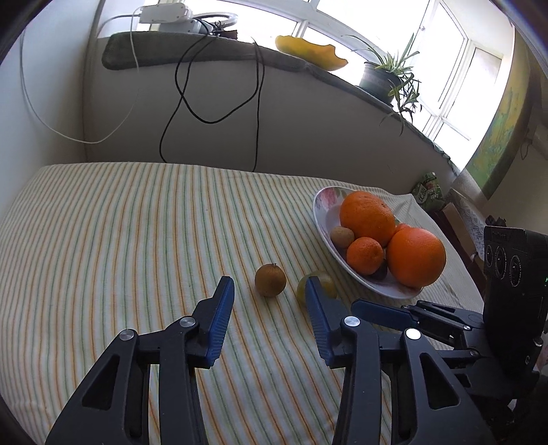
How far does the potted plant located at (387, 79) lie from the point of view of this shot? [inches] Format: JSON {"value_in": 16.0}
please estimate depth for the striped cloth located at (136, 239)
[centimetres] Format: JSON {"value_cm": 15.9}
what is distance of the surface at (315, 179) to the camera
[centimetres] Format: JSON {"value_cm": 34.2}
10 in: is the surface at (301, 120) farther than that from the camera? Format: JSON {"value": true}
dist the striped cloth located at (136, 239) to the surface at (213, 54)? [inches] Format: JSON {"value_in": 14.1}
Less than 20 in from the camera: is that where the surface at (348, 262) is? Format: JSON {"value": true}
